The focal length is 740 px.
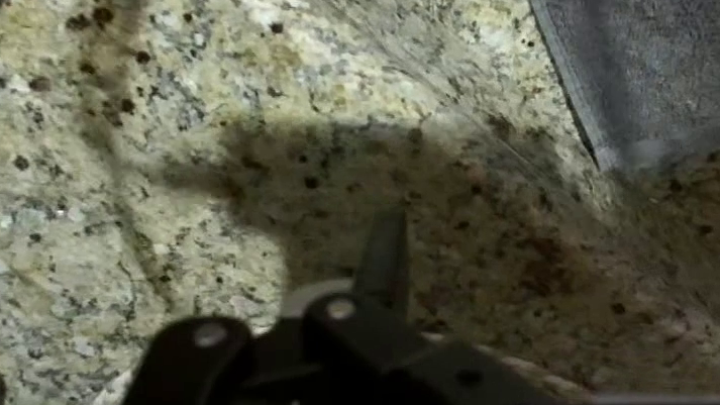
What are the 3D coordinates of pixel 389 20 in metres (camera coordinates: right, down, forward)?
(0.014, -0.087, 0.352)

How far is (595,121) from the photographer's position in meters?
0.407

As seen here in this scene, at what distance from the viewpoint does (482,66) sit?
0.392 meters

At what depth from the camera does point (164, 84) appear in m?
0.305

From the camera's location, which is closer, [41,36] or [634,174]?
[41,36]

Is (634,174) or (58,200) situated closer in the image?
(58,200)

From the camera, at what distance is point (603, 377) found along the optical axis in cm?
36.5

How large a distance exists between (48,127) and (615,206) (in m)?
0.279

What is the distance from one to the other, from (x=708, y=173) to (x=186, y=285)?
29.7cm

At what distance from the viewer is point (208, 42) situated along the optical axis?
0.290 meters

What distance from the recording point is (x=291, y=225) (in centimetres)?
34.0

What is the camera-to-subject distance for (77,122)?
1.064ft

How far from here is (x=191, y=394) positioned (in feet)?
0.328

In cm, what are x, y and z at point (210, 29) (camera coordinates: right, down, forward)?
(-5.5, -6.5, 28.6)

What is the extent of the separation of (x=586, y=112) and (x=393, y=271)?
0.307 metres

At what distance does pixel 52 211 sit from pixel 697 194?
347 mm

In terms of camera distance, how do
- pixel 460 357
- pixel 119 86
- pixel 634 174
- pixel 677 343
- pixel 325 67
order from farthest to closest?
pixel 634 174, pixel 677 343, pixel 119 86, pixel 325 67, pixel 460 357
